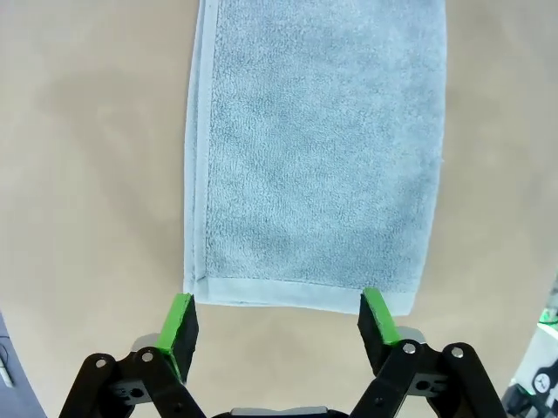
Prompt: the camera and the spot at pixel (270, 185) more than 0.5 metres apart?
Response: No

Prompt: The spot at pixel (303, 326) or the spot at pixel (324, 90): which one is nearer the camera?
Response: The spot at pixel (324, 90)

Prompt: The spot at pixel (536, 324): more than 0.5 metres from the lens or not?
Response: No

